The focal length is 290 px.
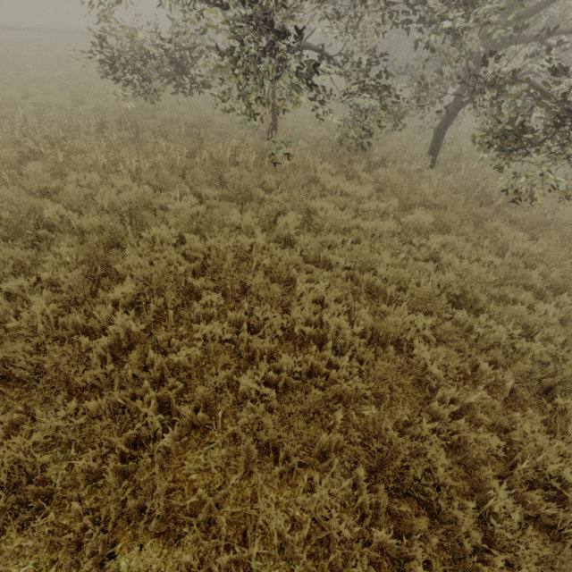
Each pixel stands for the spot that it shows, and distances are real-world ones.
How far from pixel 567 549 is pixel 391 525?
143 cm

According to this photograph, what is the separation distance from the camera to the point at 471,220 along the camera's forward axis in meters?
8.09

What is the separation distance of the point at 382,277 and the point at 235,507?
4.15 meters

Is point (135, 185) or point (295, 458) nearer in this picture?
point (295, 458)

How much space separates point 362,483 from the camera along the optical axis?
2.97 metres

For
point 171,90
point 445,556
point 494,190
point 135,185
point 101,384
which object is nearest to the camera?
point 445,556

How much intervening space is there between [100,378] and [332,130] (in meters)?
12.0

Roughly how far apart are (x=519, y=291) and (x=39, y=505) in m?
7.96

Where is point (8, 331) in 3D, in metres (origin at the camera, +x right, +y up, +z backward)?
(-3.88, -0.63, -4.00)

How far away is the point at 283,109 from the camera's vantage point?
6.33 meters

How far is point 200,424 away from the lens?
3.38 m

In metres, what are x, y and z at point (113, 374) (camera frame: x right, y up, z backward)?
(-2.12, -1.09, -3.51)

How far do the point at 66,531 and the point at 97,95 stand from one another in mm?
15471

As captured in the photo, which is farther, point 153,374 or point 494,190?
point 494,190

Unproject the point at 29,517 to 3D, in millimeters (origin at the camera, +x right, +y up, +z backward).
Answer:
(-2279, -2056, -2545)

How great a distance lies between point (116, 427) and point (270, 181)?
6.90 metres

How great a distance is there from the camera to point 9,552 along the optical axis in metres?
2.37

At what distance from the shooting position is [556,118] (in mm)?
6578

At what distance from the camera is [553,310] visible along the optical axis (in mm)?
5008

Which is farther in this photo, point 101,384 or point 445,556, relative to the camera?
point 101,384

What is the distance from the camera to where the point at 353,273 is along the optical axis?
5898mm

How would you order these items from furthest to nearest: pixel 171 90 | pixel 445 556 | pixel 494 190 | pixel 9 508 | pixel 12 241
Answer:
1. pixel 171 90
2. pixel 494 190
3. pixel 12 241
4. pixel 445 556
5. pixel 9 508

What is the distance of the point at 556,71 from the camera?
5.51 meters
